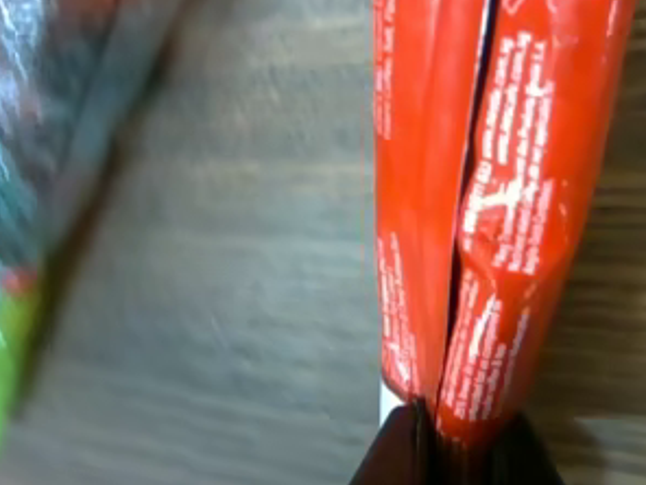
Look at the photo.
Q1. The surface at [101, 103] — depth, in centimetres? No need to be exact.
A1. About 10 cm.

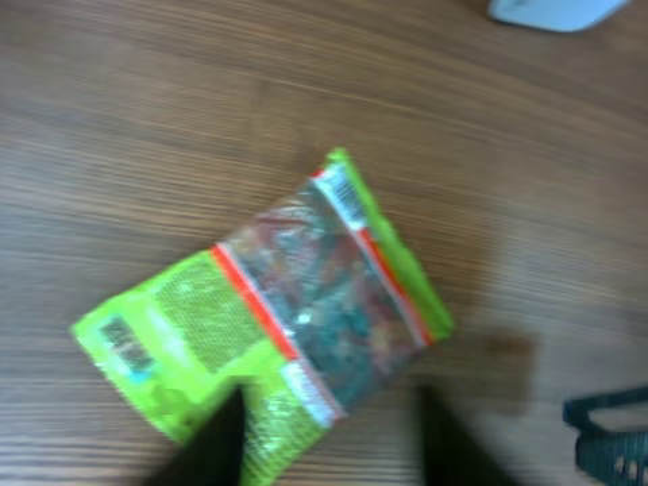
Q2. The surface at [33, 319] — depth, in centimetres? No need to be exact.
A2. About 24 cm.

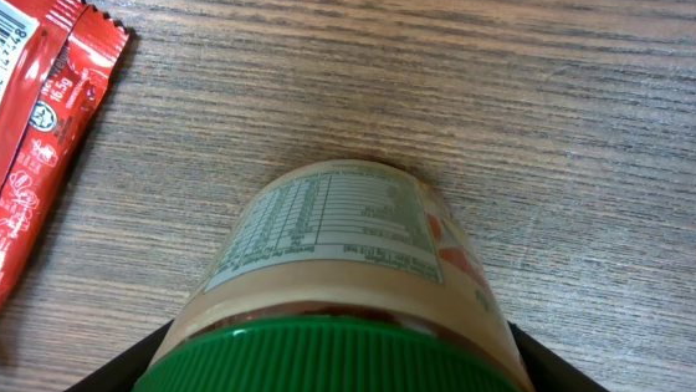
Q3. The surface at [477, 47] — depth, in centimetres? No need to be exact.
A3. About 9 cm.

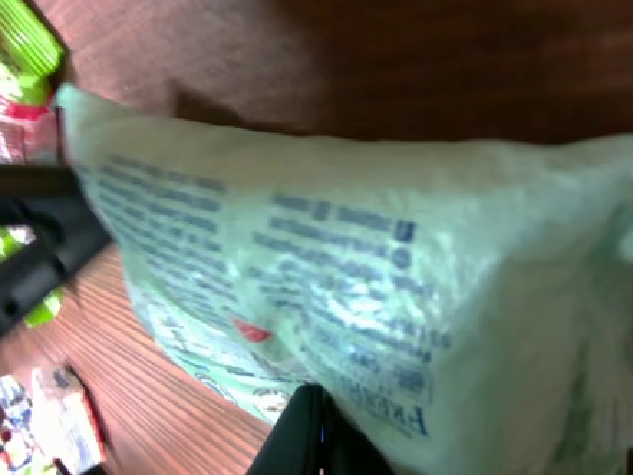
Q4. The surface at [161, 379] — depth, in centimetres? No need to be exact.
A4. About 20 cm.

